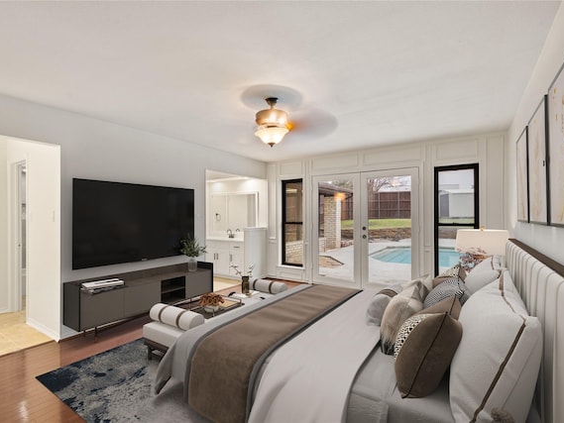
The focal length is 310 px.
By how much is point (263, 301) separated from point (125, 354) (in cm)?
145

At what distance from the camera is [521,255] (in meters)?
2.09

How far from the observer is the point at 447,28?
6.38ft

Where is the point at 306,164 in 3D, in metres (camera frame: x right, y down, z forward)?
(0.48, -0.91, 6.04)

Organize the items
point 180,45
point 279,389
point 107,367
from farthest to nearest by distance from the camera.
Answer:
1. point 107,367
2. point 180,45
3. point 279,389

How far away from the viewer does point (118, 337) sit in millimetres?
3309

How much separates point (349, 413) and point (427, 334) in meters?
0.50

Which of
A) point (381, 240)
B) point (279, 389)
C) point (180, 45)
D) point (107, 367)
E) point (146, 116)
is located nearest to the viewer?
point (279, 389)

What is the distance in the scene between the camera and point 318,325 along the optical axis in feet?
7.27

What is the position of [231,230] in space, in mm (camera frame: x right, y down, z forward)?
(-1179, 437, 7024)

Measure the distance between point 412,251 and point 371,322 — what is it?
3.10 metres

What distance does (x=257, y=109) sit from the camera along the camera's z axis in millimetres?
3245

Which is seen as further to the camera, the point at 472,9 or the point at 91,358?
the point at 91,358

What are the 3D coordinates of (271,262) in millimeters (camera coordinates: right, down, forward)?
(-246, 1089, 6577)

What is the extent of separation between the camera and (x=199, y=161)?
4905 mm

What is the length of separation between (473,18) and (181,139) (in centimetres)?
375

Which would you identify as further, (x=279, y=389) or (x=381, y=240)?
(x=381, y=240)

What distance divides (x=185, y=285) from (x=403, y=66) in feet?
11.8

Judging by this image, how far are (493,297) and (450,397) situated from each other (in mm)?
548

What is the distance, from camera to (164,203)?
424cm

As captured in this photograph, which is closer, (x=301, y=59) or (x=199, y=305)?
(x=301, y=59)

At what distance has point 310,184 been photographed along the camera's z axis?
19.8ft

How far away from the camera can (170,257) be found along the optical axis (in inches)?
173
